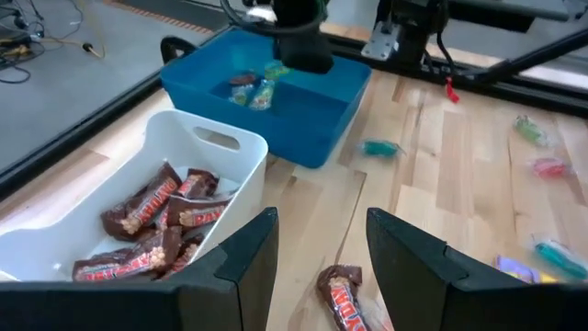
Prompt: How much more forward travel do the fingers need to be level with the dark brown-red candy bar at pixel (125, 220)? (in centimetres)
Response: 15.0 centimetres

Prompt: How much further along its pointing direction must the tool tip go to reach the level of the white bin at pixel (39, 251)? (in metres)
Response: 0.101 metres

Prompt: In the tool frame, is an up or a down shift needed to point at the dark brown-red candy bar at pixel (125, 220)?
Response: Down

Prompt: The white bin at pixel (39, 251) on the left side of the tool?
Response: Yep

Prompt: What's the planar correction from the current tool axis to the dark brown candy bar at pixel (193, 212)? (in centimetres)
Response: Left by 10.6 centimetres, down by 7.8 centimetres

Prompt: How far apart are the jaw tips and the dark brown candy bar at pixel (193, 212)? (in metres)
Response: 0.198 metres

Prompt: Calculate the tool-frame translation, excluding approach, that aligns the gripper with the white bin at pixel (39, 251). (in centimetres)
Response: Left by 21.6 centimetres, down by 8.8 centimetres

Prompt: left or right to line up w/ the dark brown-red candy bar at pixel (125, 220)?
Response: Left

